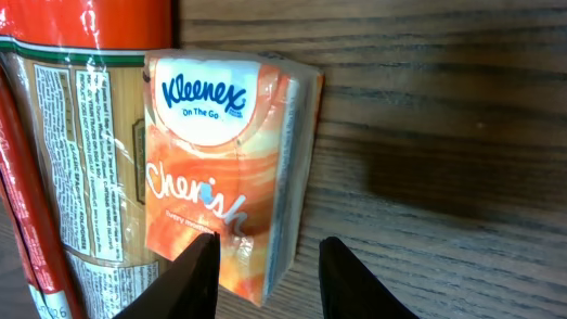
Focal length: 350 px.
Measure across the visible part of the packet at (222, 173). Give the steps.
True size ≈ 5.1 cm
Edges: (147, 162), (304, 185)
Apparent size = √((304 - 147)² + (185 - 162)²) = 159 px
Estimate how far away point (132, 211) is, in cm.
13.3
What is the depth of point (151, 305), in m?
0.058
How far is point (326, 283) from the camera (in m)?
0.085
